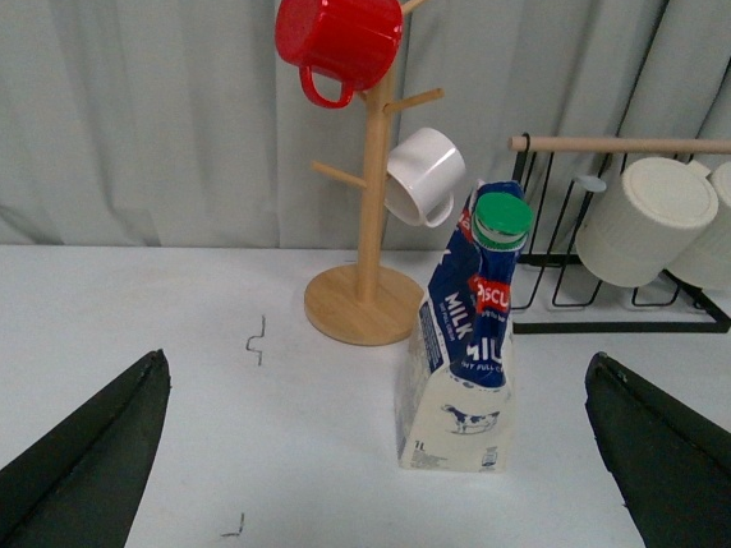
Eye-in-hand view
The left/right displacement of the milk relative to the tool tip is 2.9 in to the right.
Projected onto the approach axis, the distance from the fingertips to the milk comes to 5.9 in.
